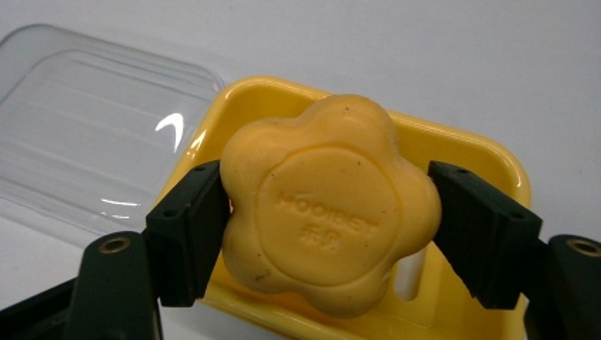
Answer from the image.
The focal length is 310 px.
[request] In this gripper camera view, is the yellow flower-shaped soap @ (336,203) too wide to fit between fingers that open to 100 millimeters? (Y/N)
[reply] N.
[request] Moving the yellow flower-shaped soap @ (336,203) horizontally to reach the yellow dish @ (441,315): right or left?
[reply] Right.
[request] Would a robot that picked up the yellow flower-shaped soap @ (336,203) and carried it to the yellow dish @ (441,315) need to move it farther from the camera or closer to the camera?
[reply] Farther.
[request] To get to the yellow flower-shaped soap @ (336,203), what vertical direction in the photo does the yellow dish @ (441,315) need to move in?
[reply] Up.
